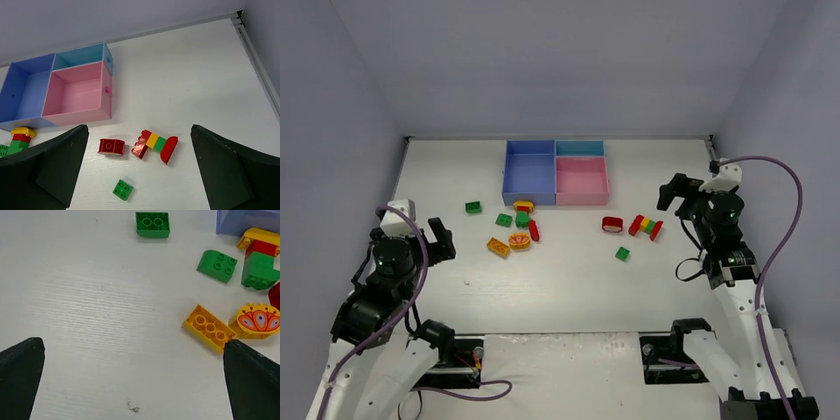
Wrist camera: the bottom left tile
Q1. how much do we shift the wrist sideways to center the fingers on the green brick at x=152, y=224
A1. 1.7 cm to the right.

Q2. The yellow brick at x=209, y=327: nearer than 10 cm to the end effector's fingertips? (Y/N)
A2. N.

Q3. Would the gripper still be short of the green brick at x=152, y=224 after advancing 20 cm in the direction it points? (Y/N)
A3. Y.

